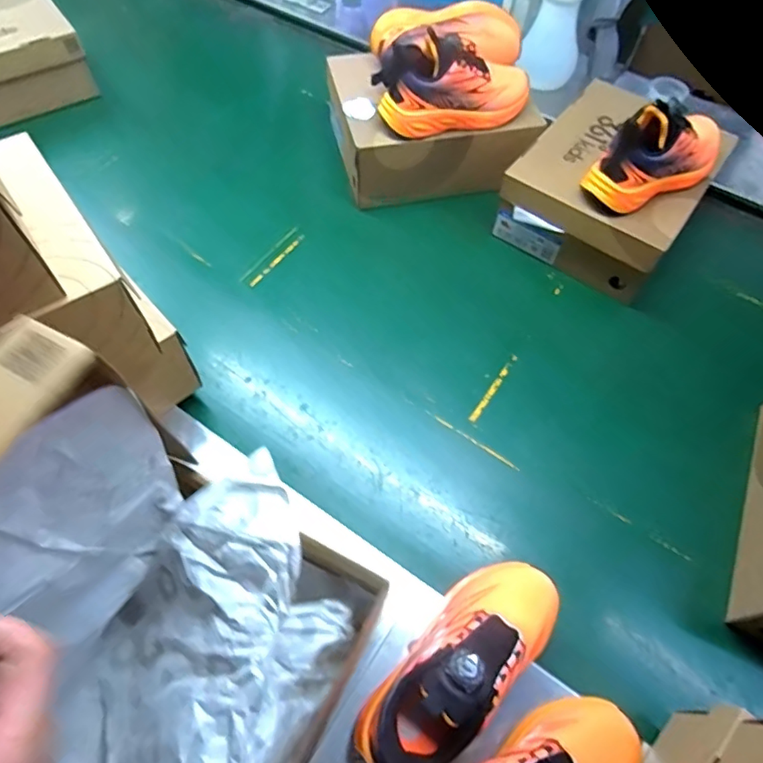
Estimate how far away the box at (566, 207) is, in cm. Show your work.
Opposite edges: (642, 97), (539, 260)
Real size ≈ 29.5 cm
Size in the image = sqrt((642 - 539)^2 + (260 - 97)^2) = 193 px
Focal length ≈ 530 px
Depth = focal length * real size / size in the image = 530 * 29.5 / 193 = 81.0 cm
